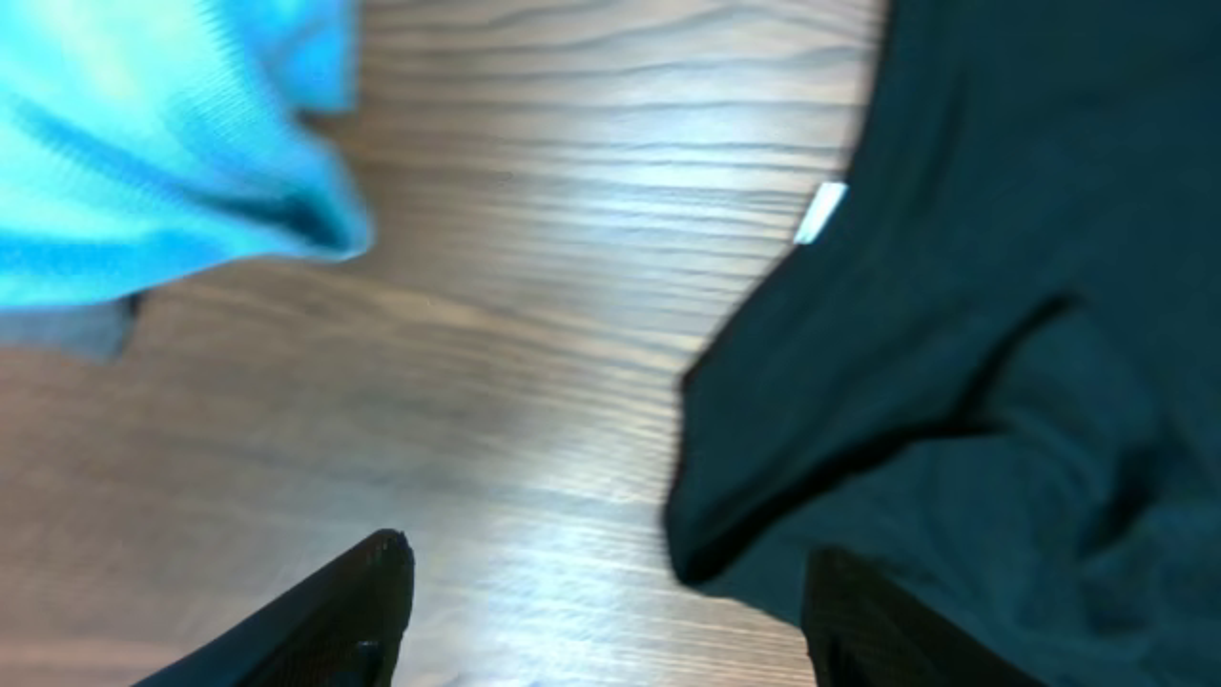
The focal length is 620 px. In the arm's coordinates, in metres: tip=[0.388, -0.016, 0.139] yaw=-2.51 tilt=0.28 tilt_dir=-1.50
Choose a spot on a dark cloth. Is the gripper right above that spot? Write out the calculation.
Dark cloth: at (86, 331)
Going straight down, the gripper lands at: (551, 351)
Gap right in the image: about -0.153 m
Gap up in the image: about 0.013 m
Image right, in the arm's axes = (cos(yaw), sin(yaw)) = (cos(-2.51), sin(-2.51)) = (-0.807, -0.590)
Image up, in the arm's axes = (-sin(yaw), cos(yaw)) = (0.590, -0.807)
Move = gap right * image right + gap up * image up = -0.153 * (-0.807, -0.590) + 0.013 * (0.590, -0.807) = (0.131, 0.080) m
Goal = tip + move = (0.388, -0.016) + (0.131, 0.080) = (0.519, 0.064) m
Length of the move = sqrt(0.131^2 + 0.080^2) = 0.153 m
Lined up (within 0.02 m)? 0.153 >= 0.02, so no
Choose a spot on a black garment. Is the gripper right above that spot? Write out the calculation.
Black garment: at (951, 390)
Going straight down, the gripper lands at: (551, 351)
Gap right in the image: about 0.168 m
Gap up in the image: about -0.020 m
Image right, in the arm's axes = (cos(yaw), sin(yaw)) = (cos(-2.51), sin(-2.51)) = (-0.807, -0.590)
Image up, in the arm's axes = (-sin(yaw), cos(yaw)) = (0.590, -0.807)
Move = gap right * image right + gap up * image up = 0.168 * (-0.807, -0.590) + (-0.020) * (0.590, -0.807) = (-0.147, -0.083) m
Goal = tip + move = (0.388, -0.016) + (-0.147, -0.083) = (0.241, -0.099) m
Length of the move = sqrt((-0.147)^2 + (-0.083)^2) = 0.169 m
Lined up (within 0.02 m)? 0.169 >= 0.02, so no
